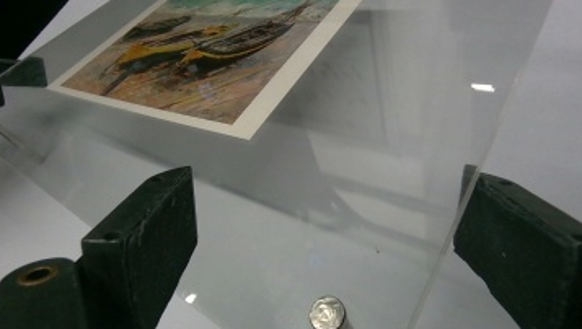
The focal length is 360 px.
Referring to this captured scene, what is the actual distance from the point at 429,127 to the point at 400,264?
0.062 meters

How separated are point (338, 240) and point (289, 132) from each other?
0.068 meters

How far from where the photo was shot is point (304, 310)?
5.53 inches

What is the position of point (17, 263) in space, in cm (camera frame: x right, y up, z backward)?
(-18.6, -6.7, -24.1)

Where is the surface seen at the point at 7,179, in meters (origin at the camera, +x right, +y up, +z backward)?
(-0.246, -0.013, -0.308)

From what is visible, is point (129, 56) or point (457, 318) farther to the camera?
point (129, 56)

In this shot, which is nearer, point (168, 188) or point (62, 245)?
point (168, 188)

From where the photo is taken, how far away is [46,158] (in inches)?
11.63

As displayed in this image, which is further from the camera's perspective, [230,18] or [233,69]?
[230,18]

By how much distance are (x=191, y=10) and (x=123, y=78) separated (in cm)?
7.4

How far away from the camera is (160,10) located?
10.18 inches

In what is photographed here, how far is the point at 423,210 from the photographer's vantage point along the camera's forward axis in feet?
0.456

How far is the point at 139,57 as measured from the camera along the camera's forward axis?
208 millimetres

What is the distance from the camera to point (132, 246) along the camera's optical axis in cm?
6.5

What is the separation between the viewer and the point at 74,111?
0.317m

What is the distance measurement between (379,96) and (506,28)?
0.065 m

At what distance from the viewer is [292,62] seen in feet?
0.503
